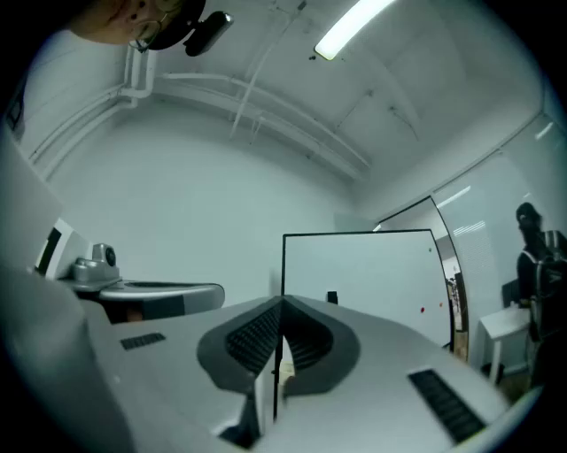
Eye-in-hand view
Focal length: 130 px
Between the spot at pixel (310, 164) and the whiteboard near (373, 274), the nearer to the camera turns out to be the whiteboard near (373, 274).
The camera sees the spot at pixel (265, 313) at a depth of 8.2 cm.
The spot at pixel (223, 263) sits 87.8 cm from the camera.
Straight-line distance, the spot at pixel (218, 233) to the whiteboard near (373, 274): 108.3 cm.
The Euclidean distance from the spot at pixel (223, 263) to the spot at pixel (310, 164) measures 202.9 cm.
